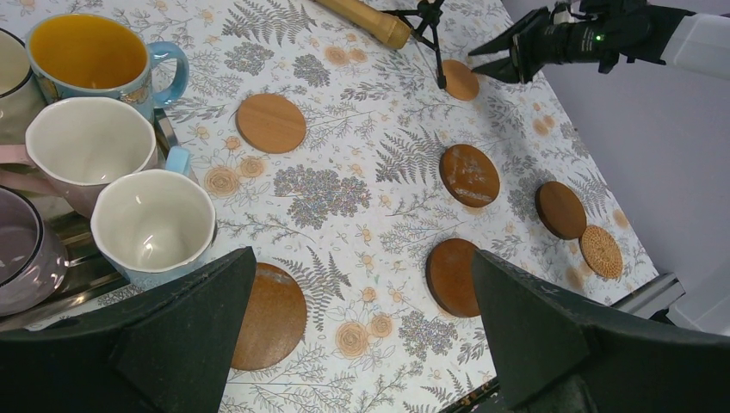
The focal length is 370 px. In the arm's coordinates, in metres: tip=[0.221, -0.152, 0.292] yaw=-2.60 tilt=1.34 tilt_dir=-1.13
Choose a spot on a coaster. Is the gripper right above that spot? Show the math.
Coaster: pixel (275, 318)
Going straight down, the gripper lands at: (258, 336)
Error right in the image ≈ 0.014 m
Error up in the image ≈ 0.018 m
Image right, in the arm's axes = (cos(yaw), sin(yaw)) = (cos(-2.60), sin(-2.60)) = (-0.857, -0.516)
Image up, in the arm's axes = (-sin(yaw), cos(yaw)) = (0.516, -0.857)
Move = error right × image right + error up × image up = 0.014 × (-0.857, -0.516) + 0.018 × (0.516, -0.857) = (-0.003, -0.023) m
Target = tip + move = (0.221, -0.152) + (-0.003, -0.023) = (0.218, -0.175) m
Distance to move = √((-0.003)² + (-0.023)²) = 0.023 m
Lined up (within 0.02 m)? 0.023 ≥ 0.02, so no
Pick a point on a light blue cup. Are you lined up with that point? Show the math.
Light blue cup: pixel (153, 217)
Going straight down, the gripper lands at: (258, 336)
Error right in the image ≈ -0.109 m
Error up in the image ≈ 0.082 m
Image right, in the arm's axes = (cos(yaw), sin(yaw)) = (cos(-2.60), sin(-2.60)) = (-0.857, -0.516)
Image up, in the arm's axes = (-sin(yaw), cos(yaw)) = (0.516, -0.857)
Move = error right × image right + error up × image up = -0.109 × (-0.857, -0.516) + 0.082 × (0.516, -0.857) = (0.136, -0.014) m
Target = tip + move = (0.221, -0.152) + (0.136, -0.014) = (0.357, -0.166) m
Distance to move = √(0.136² + (-0.014)²) = 0.137 m
Lined up (within 0.02 m)? 0.137 ≥ 0.02, so no
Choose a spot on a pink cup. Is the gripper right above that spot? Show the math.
Pink cup: pixel (89, 145)
Going straight down, the gripper lands at: (258, 336)
Error right in the image ≈ -0.177 m
Error up in the image ≈ 0.145 m
Image right, in the arm's axes = (cos(yaw), sin(yaw)) = (cos(-2.60), sin(-2.60)) = (-0.857, -0.516)
Image up, in the arm's axes = (-sin(yaw), cos(yaw)) = (0.516, -0.857)
Move = error right × image right + error up × image up = -0.177 × (-0.857, -0.516) + 0.145 × (0.516, -0.857) = (0.227, -0.033) m
Target = tip + move = (0.221, -0.152) + (0.227, -0.033) = (0.448, -0.185) m
Distance to move = √(0.227² + (-0.033)²) = 0.229 m
Lined up (within 0.02 m)? 0.229 ≥ 0.02, so no
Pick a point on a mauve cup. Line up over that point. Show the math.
Mauve cup: pixel (34, 258)
Going straight down, the gripper lands at: (258, 336)
Error right in the image ≈ -0.176 m
Error up in the image ≈ 0.035 m
Image right, in the arm's axes = (cos(yaw), sin(yaw)) = (cos(-2.60), sin(-2.60)) = (-0.857, -0.516)
Image up, in the arm's axes = (-sin(yaw), cos(yaw)) = (0.516, -0.857)
Move = error right × image right + error up × image up = -0.176 × (-0.857, -0.516) + 0.035 × (0.516, -0.857) = (0.169, 0.061) m
Target = tip + move = (0.221, -0.152) + (0.169, 0.061) = (0.390, -0.091) m
Distance to move = √(0.169² + 0.061²) = 0.180 m
Lined up already (within 0.02 m)? 0.180 ≥ 0.02, so no
